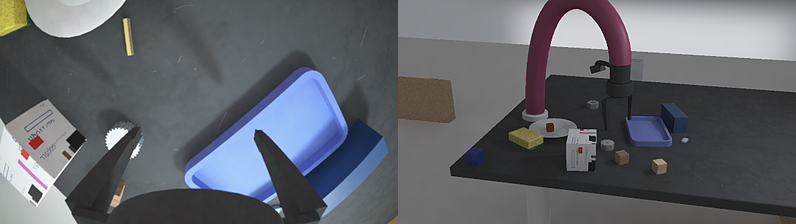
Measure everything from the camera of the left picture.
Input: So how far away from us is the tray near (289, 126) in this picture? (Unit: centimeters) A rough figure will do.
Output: 22 cm.
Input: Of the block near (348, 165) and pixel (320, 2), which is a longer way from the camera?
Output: The block near (348, 165).
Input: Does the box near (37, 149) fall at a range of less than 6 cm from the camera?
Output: Nope.
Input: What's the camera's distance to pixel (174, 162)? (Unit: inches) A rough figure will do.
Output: 9 in.
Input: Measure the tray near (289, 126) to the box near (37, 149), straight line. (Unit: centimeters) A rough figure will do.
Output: 28 cm.
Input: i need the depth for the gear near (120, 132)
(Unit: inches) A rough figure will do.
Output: 8 in.
